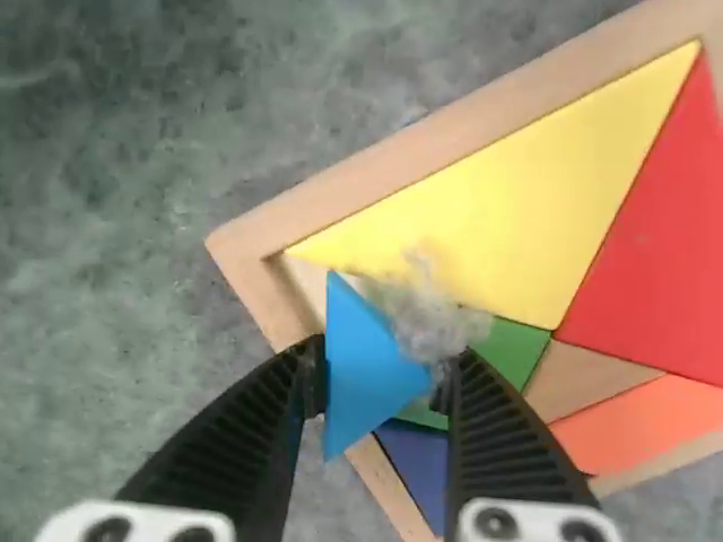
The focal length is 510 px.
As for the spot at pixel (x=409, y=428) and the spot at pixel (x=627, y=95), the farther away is the spot at pixel (x=409, y=428).
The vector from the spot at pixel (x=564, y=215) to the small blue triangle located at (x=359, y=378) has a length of 6.0 cm.
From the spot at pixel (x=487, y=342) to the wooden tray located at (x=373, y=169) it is 5.2 cm.
